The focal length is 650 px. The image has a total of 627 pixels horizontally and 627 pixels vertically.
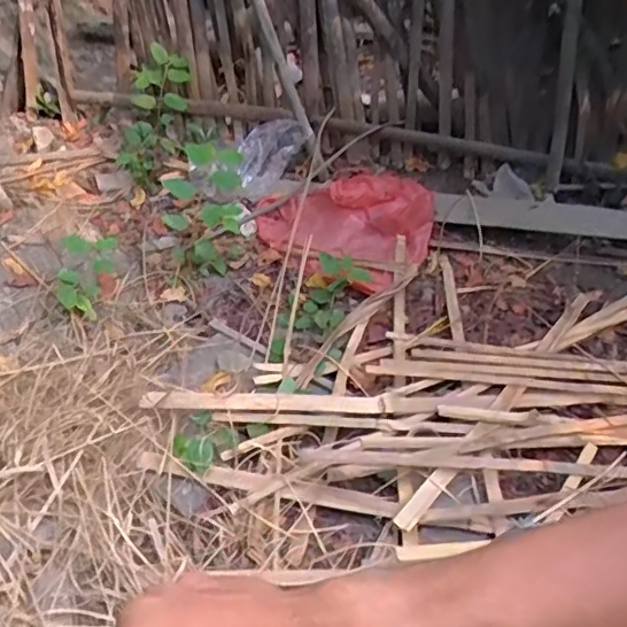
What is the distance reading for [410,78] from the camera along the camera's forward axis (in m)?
1.48

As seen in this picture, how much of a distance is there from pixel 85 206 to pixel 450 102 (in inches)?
34.16

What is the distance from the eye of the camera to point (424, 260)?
1375mm

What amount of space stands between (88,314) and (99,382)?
0.19m

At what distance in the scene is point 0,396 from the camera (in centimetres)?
102.8

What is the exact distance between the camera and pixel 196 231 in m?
1.40

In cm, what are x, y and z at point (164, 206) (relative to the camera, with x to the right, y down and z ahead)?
(-34.5, -24.9, 150.4)

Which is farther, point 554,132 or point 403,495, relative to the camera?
point 554,132

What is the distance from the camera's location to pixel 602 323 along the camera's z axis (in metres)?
1.27

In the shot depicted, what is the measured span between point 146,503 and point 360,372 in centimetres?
40.4

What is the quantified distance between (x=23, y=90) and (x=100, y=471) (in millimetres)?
1173

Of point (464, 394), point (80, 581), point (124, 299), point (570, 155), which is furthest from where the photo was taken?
point (570, 155)

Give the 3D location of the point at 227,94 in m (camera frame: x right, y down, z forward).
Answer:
(-0.215, -0.549, 1.624)

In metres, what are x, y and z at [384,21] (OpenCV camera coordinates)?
(0.150, -0.621, 1.377)

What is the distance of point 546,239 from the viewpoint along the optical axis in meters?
1.41

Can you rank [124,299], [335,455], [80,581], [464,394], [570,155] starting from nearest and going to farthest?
[80,581] < [335,455] < [464,394] < [124,299] < [570,155]

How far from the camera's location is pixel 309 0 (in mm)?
1406

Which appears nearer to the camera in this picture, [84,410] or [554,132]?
[84,410]

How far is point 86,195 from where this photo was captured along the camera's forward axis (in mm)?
1502

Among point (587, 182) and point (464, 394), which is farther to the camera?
point (587, 182)

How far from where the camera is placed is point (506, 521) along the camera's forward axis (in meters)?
0.90

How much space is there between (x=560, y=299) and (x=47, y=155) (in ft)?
3.98

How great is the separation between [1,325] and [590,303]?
1.14 meters
